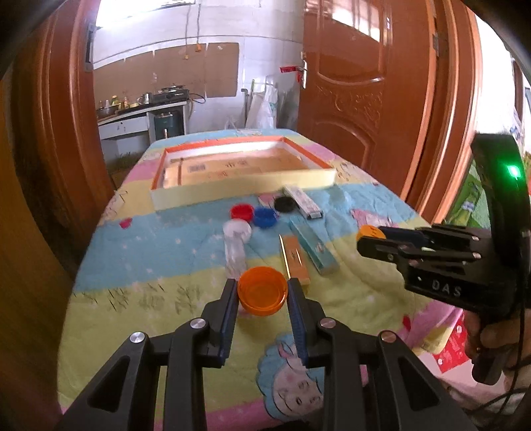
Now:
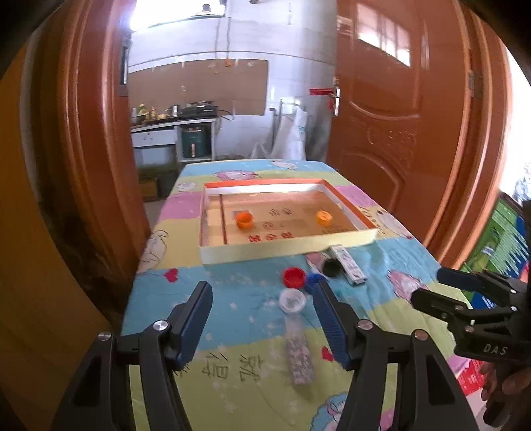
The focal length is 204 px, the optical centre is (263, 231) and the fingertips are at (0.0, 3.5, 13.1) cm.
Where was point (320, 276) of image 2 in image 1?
[270, 210]
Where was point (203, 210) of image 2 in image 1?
[162, 167]
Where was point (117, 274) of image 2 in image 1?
[79, 231]
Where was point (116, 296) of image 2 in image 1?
[76, 249]
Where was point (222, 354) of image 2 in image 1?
[160, 285]
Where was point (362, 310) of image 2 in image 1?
[318, 241]
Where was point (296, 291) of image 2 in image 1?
[242, 222]
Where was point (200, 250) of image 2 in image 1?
[152, 195]
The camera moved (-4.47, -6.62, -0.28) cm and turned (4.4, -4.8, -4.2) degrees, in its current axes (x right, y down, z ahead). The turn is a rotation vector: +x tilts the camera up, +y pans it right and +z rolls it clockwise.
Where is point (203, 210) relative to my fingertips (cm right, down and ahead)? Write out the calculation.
In image 1: (162, 167)
Lens distortion: too large to triangulate
Depth by eye: about 36.3 cm
Right of the camera: about -11.0 cm
Down from the camera: about -3.9 cm
Offset = (right, down, depth) - fingertips = (-11.0, -3.9, 36.3) - (0.0, 3.5, 13.1) = (-11.0, -7.4, 23.2) cm
If I closed now, would that point be between the fingertips? no
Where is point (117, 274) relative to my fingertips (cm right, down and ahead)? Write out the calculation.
In image 1: (79, 231)
Lens distortion: too large to triangulate
Depth by eye: about 22.1 cm
Right of the camera: about -19.8 cm
Down from the camera: about 5.8 cm
Offset = (right, down, depth) - fingertips = (-19.8, 5.8, 22.1) - (0.0, 3.5, 13.1) = (-19.8, 2.3, 9.0) cm
If I closed now, would that point be between the fingertips? no
